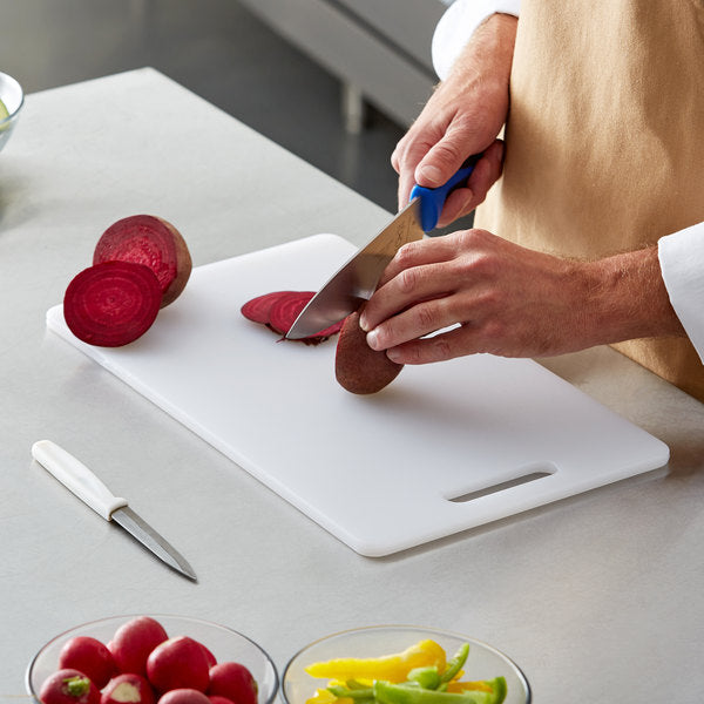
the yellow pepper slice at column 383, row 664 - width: 0.02m
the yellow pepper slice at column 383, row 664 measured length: 0.10m
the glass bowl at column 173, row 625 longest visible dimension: 0.16m
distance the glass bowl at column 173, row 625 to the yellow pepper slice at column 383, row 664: 0.16m
